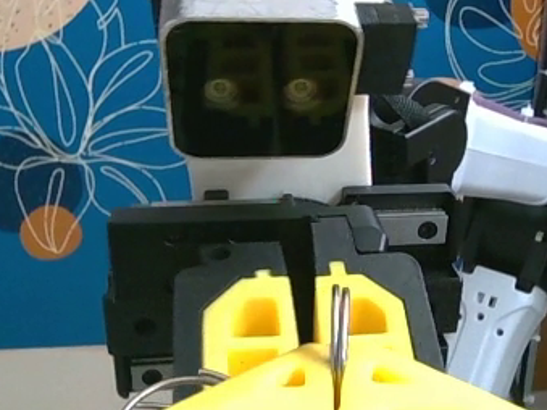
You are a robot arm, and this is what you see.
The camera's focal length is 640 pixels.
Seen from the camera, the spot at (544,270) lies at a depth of 456 millimeters.
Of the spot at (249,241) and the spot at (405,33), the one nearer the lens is the spot at (405,33).
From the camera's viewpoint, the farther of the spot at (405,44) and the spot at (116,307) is the spot at (116,307).
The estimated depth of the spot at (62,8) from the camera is 630 millimeters.
